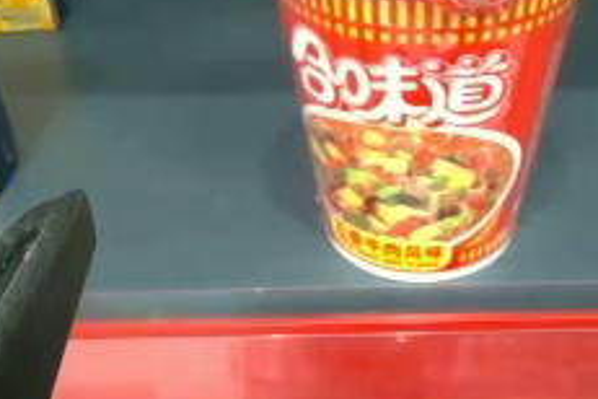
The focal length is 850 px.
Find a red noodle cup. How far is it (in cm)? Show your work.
Pixel: (428, 68)
Endpoints: (287, 19), (547, 105)
Span in pixels = sqrt((547 - 287)**2 + (105 - 19)**2) = 274 px
Real span ~ 7.1 cm
Distance from the camera = focal length * real span / span in pixels = 850 * 7.1 / 274 = 22.0 cm
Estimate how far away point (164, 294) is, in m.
0.248
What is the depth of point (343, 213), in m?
0.249
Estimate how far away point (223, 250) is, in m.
0.264
